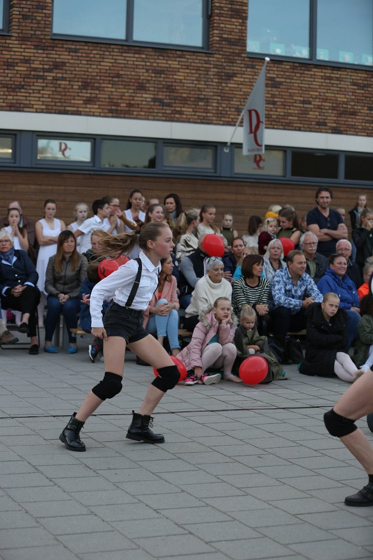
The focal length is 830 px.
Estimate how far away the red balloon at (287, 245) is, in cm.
1307.0
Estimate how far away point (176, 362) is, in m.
9.12
